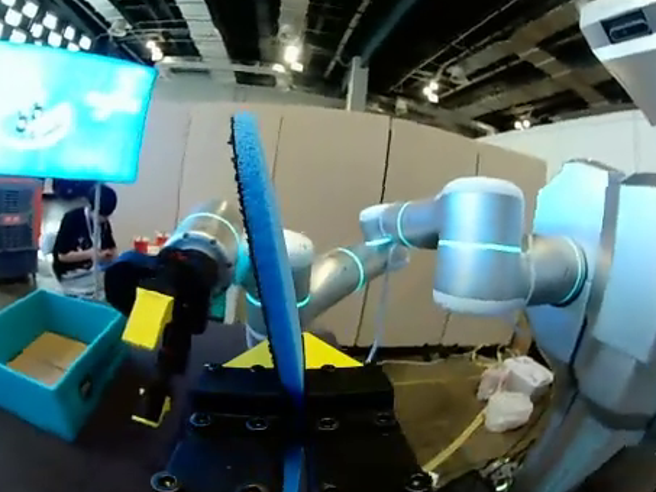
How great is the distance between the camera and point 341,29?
577.1cm

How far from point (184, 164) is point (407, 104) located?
772.3 cm

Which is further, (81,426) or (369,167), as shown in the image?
(369,167)

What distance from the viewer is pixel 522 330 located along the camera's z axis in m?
2.485

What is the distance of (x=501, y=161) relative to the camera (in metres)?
2.116

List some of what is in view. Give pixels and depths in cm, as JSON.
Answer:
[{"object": "insole", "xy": [265, 238], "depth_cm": 7.5}]

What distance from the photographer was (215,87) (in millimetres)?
7529

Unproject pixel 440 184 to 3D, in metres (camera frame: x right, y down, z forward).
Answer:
(0.839, -0.435, 2.119)

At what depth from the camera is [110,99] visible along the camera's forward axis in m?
1.091

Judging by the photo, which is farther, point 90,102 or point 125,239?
point 125,239

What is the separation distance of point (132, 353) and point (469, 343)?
2760mm

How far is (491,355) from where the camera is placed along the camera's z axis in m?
2.538

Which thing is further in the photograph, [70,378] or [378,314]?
[378,314]

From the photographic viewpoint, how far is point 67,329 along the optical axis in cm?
61.5

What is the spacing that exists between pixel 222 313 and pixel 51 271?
1240 mm

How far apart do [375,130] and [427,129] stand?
1.319 feet

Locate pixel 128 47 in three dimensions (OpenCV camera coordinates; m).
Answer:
(-5.336, -5.322, 5.649)

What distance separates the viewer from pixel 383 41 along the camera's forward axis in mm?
5356
